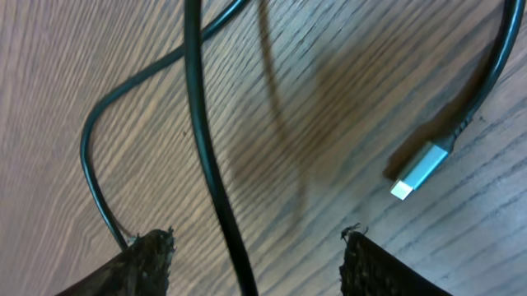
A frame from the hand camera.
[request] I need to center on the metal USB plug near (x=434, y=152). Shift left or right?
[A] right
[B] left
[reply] A
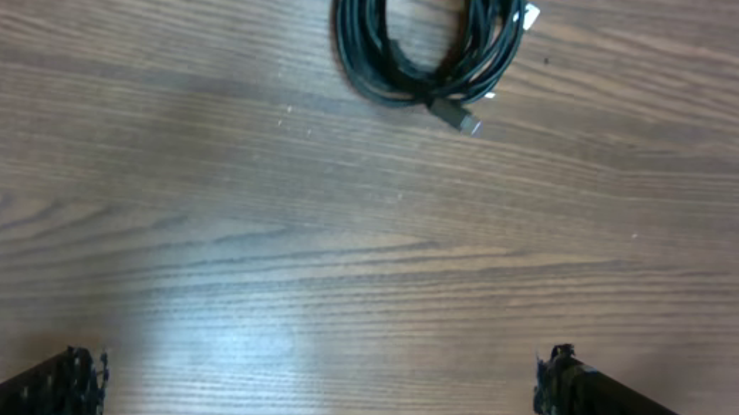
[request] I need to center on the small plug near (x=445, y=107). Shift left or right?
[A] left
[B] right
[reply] B
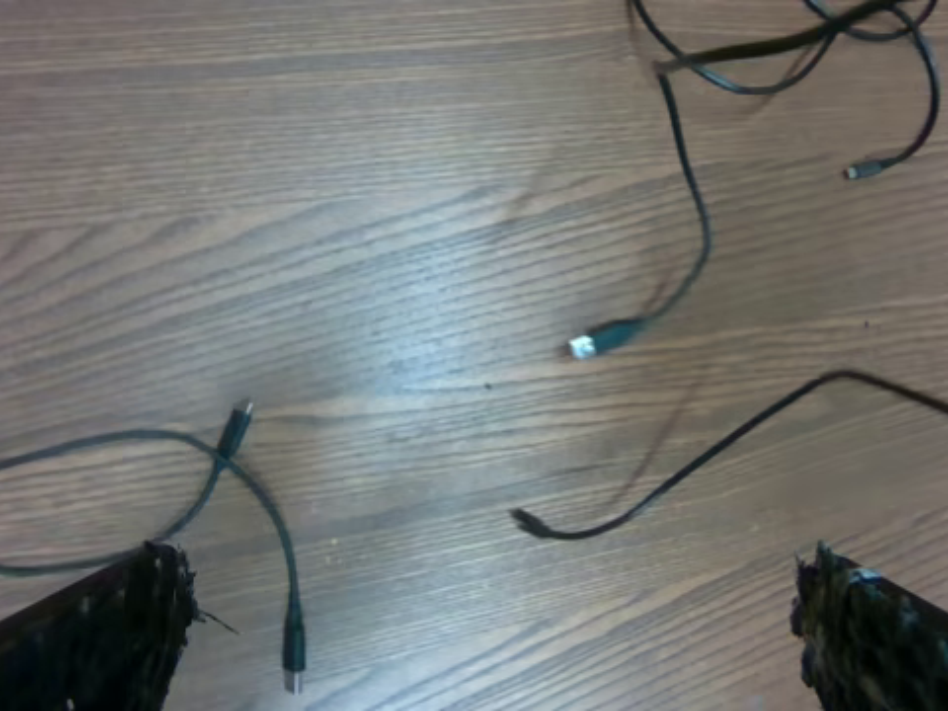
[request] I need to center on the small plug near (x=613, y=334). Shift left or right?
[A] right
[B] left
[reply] A
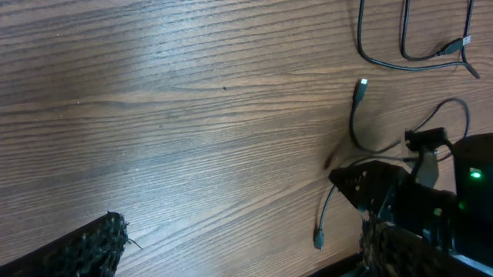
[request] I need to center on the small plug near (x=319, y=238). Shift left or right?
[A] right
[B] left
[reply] A
